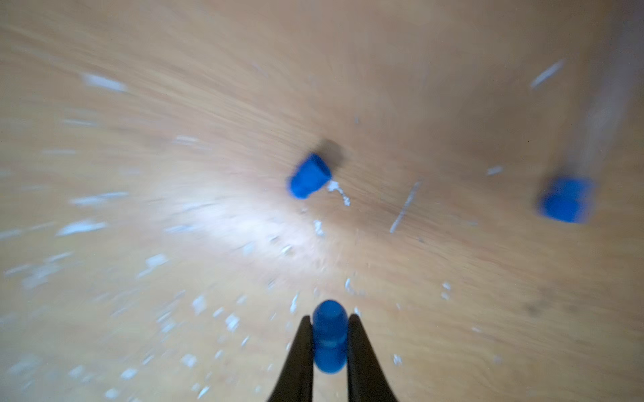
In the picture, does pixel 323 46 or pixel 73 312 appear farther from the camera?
pixel 73 312

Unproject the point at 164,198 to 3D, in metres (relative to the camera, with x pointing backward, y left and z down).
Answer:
(-0.125, 0.090, 0.000)

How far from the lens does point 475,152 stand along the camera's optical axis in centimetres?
11.7

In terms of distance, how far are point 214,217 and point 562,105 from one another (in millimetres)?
188

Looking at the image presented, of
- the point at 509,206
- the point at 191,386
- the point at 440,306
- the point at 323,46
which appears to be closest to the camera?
the point at 323,46

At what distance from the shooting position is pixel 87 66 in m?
0.10

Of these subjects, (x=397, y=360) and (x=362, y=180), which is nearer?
(x=362, y=180)

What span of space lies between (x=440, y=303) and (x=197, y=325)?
0.539ft

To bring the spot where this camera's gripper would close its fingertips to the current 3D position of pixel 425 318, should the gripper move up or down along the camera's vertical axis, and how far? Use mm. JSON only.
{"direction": "down", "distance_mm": 25}

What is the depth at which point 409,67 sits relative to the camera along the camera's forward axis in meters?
0.10

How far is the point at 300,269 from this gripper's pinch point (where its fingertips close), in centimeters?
4.8

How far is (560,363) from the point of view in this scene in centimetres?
16.6

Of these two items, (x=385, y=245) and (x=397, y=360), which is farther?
(x=397, y=360)

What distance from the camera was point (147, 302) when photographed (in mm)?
148

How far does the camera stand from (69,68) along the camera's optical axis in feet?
0.34

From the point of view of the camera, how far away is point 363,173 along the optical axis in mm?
120

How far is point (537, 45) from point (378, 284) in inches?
5.42

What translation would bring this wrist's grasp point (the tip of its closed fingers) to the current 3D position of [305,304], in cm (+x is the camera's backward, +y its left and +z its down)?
(-5.3, 1.4, 1.4)

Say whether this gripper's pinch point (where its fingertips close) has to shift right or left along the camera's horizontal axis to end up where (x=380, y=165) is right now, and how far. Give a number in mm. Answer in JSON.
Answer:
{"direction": "right", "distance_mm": 28}

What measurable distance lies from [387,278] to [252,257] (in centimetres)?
8.5

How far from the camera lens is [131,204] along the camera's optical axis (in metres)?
0.13

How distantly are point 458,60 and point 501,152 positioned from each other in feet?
0.16

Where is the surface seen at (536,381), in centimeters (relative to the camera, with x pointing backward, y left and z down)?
(-17.3, -16.2, 13.1)

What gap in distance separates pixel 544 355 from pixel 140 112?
295 mm

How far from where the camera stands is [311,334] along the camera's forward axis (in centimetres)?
8.3

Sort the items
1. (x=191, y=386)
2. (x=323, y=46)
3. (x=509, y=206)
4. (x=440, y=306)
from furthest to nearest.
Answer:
(x=191, y=386) > (x=440, y=306) > (x=509, y=206) > (x=323, y=46)

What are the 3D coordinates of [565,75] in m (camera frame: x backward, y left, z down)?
(-0.105, -0.113, -0.054)
